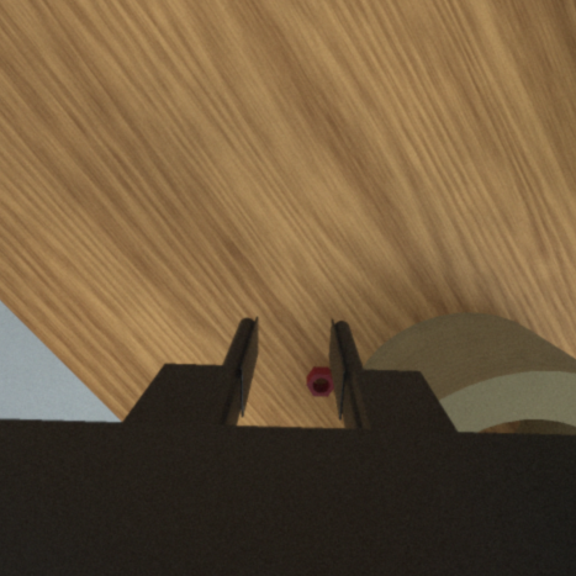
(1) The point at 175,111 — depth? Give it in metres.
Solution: Its depth is about 0.122m.
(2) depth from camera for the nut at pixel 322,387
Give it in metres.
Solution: About 0.160m.
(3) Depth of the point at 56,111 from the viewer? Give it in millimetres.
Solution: I'd estimate 124mm.
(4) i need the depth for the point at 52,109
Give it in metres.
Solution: Approximately 0.124m.
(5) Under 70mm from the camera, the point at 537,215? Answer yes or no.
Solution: no
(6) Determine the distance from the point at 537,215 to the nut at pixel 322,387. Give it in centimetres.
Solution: Roughly 12.9cm.
